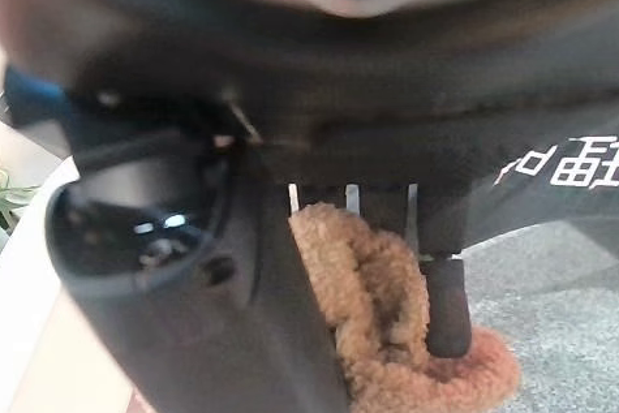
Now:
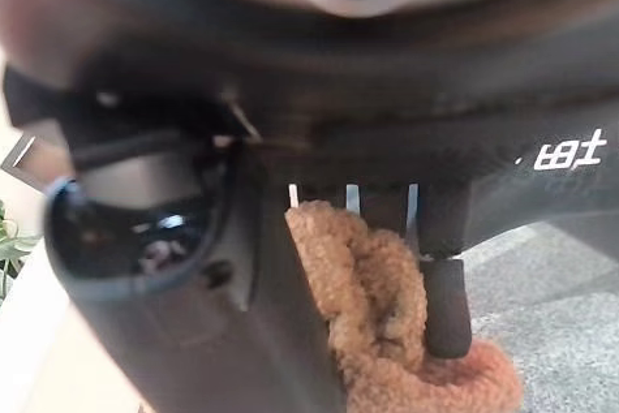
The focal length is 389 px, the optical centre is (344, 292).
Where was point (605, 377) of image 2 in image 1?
[594, 371]
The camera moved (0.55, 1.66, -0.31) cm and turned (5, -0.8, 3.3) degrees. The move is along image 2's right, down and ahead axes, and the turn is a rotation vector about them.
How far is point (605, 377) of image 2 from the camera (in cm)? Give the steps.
In image 1: (594, 371)
Lens distortion: small
With the camera's turn undone = (594, 371) rotated by (-5, 0.8, -3.3) degrees = (612, 393)
Shift in y = 393 - 377 = 16 px
Pixels from centre = 393 - 292 = 101 px
Depth = (focal length · move down - pixels from centre · move ahead) / shift = (389 · 1.66 - 101 · (-0.31)) / 16 = (645.74 - (-31.31)) / 16 = 677.05 / 16 = 42.3 cm
